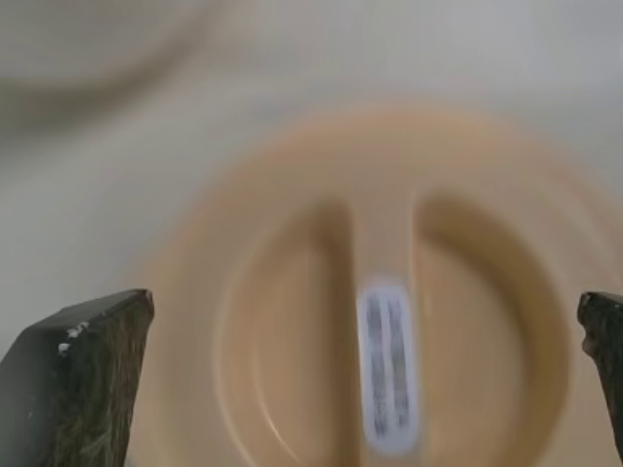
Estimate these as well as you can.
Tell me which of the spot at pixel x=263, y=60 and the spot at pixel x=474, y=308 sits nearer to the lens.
spot at pixel x=474, y=308

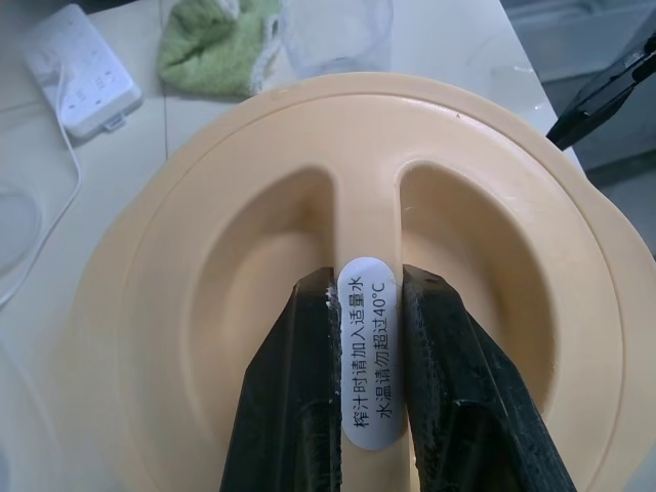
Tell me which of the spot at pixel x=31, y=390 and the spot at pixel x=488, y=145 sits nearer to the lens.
spot at pixel x=488, y=145

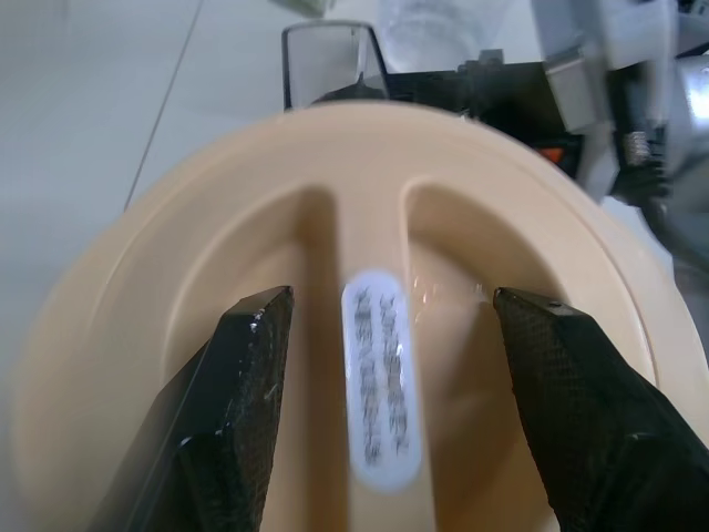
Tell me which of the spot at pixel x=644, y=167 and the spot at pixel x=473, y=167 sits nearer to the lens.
spot at pixel x=473, y=167

